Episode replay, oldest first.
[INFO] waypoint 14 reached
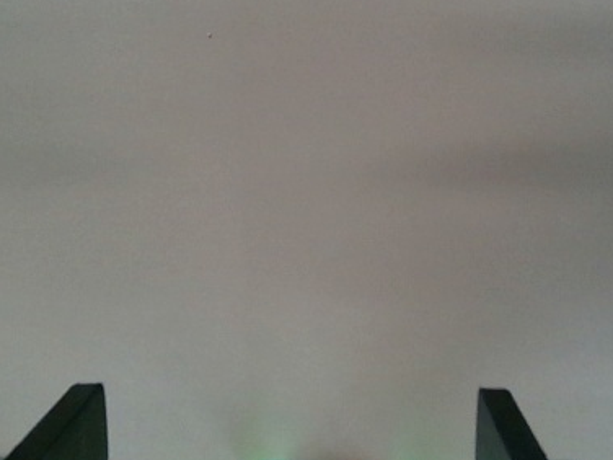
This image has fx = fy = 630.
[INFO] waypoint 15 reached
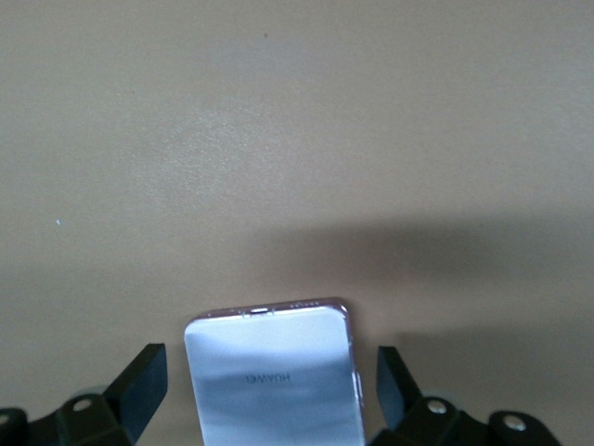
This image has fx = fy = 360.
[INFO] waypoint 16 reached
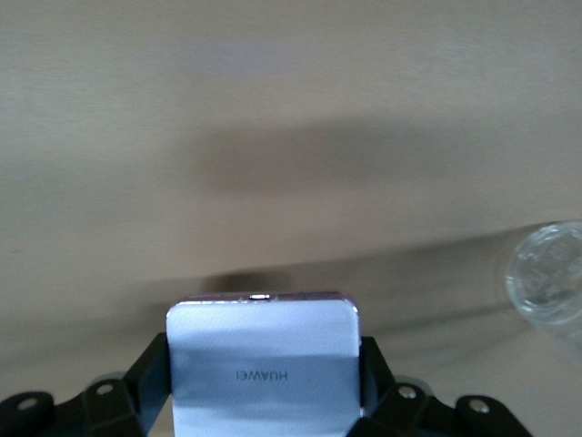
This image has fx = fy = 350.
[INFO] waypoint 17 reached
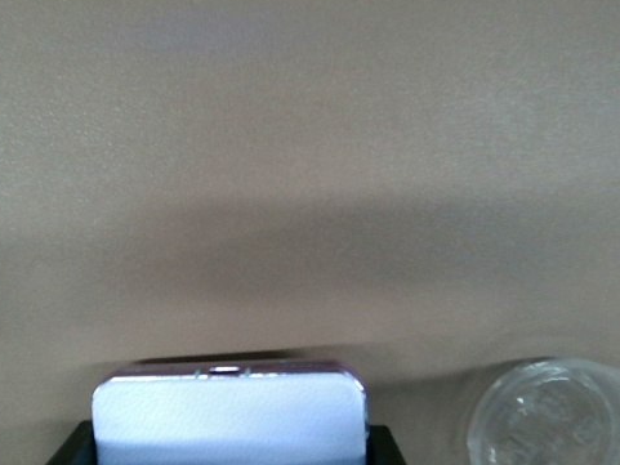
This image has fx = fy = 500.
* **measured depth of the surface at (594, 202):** 17.2 centimeters
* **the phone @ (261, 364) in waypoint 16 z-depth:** 14.0 centimeters
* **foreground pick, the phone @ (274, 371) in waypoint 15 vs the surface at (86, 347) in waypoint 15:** the phone @ (274, 371) in waypoint 15
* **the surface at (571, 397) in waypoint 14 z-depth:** 64.0 centimeters
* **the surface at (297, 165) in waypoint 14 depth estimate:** 53.2 centimeters
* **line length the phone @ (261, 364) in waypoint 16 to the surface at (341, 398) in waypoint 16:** 3.4 centimeters
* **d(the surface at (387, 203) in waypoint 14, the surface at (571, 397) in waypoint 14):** 29.3 centimeters
